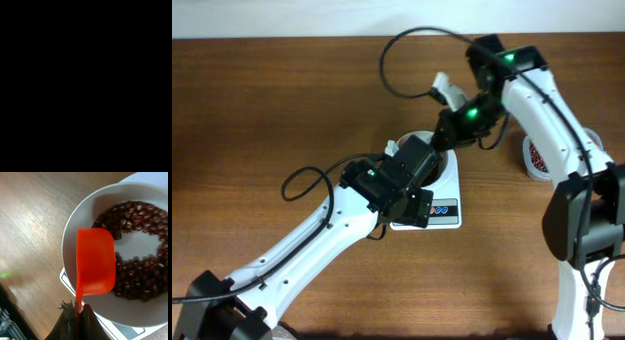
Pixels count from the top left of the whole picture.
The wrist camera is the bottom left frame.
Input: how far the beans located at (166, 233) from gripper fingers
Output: It's 0.104 m.
